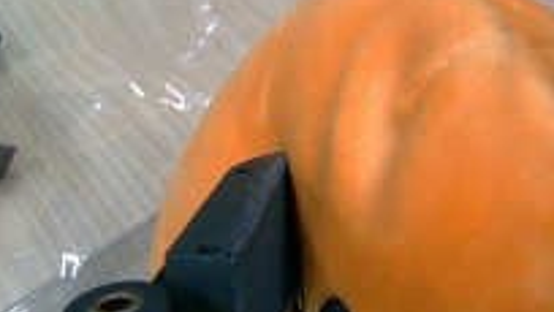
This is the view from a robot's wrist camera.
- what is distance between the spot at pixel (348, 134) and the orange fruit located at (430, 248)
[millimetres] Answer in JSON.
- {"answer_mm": 22}
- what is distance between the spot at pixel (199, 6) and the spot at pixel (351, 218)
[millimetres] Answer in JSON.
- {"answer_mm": 297}
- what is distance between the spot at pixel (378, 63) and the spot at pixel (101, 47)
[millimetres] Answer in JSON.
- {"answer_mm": 293}
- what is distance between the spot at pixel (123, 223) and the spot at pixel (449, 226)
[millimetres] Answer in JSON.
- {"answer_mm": 245}
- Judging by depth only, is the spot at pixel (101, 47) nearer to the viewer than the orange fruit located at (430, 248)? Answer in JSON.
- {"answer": false}
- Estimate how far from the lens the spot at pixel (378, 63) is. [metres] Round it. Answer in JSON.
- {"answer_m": 0.09}
